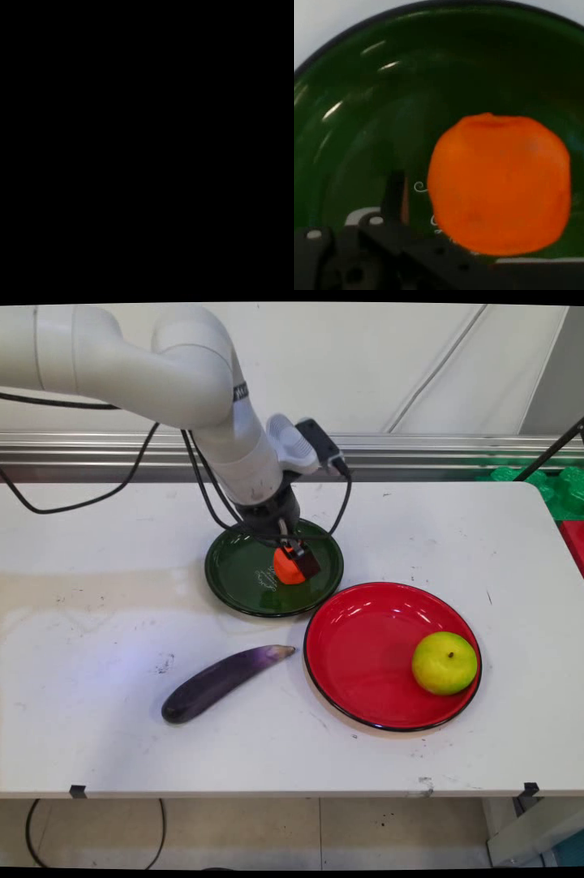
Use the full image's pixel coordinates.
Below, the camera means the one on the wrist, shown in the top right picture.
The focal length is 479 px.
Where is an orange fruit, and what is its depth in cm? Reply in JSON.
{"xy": [500, 182], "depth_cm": 20.1}
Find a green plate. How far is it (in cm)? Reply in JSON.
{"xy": [360, 107], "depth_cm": 25.4}
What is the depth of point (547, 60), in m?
0.237
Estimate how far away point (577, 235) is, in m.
0.241
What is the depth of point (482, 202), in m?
0.201
